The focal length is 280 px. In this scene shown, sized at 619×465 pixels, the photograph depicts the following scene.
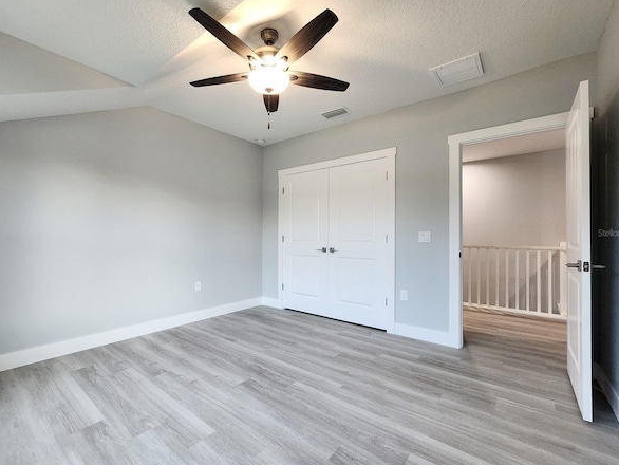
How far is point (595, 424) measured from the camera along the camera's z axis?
1.68 meters

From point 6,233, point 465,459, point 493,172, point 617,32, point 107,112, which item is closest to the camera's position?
point 465,459

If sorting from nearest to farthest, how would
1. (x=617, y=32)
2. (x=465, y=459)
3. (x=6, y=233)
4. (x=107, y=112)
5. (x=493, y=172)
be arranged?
(x=465, y=459) → (x=617, y=32) → (x=6, y=233) → (x=107, y=112) → (x=493, y=172)

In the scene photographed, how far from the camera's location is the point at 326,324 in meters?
3.50

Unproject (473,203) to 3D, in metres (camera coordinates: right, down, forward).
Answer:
(3.06, -0.54, 5.34)

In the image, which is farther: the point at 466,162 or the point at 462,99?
the point at 466,162

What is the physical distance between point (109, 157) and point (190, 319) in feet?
6.80

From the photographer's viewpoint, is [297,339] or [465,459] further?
[297,339]

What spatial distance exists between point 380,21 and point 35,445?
3.19m

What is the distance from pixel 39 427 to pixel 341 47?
3131mm

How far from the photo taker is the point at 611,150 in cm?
196

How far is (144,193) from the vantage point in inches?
121

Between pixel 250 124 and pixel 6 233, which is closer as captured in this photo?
pixel 6 233

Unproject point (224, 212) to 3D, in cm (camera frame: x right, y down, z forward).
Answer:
(-122, -28, 393)

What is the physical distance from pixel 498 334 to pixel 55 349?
4.48 meters

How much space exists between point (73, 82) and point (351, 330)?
345 centimetres

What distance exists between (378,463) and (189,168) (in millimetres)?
3453

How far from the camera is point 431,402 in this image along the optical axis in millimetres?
1877

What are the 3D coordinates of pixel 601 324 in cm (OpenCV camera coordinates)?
(218, 69, 217)

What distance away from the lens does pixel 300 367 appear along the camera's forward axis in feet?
7.71

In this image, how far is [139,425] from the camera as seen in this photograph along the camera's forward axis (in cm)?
160

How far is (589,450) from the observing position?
1.47 meters

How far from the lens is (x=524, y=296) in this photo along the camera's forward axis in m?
4.92
